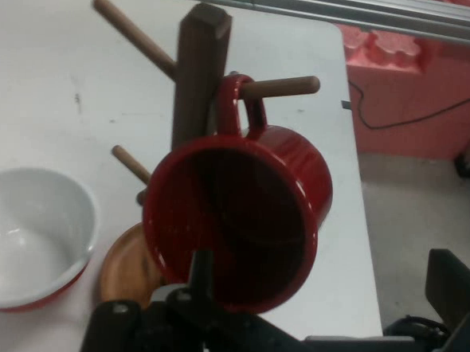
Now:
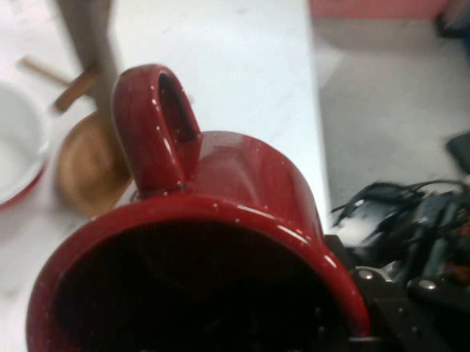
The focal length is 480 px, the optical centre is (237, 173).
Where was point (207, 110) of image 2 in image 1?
hidden
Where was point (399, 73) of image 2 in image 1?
[422, 208]
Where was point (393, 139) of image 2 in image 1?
[419, 274]
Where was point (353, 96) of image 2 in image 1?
[377, 226]
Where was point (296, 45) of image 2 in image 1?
[345, 165]
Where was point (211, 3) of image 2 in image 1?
hidden
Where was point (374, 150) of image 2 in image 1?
[399, 283]
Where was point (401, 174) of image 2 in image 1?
[429, 312]
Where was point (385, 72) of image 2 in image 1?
[408, 205]
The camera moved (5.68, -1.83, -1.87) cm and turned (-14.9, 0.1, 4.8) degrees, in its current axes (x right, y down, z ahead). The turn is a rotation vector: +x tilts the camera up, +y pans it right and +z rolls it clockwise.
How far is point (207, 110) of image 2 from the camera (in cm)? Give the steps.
In image 1: hidden, so can't triangulate
Estimated depth ≈ 58.6 cm
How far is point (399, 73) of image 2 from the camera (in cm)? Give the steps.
In image 1: (422, 208)
Lens distortion: small
With the camera's turn undone = (422, 208) rotated by (14.9, -0.1, -4.8) degrees = (422, 66)
Disparity in x = 422 - 399 = 23 px
Pixels from centre = 422 - 237 = 185 px
Depth = (focal length · move right - pixels from centre · move ahead) / disparity = (480 · 5.68 - 185 · (-1.87)) / 23 = (2726.4 - (-345.95)) / 23 = 3072.35 / 23 = 133.6 cm
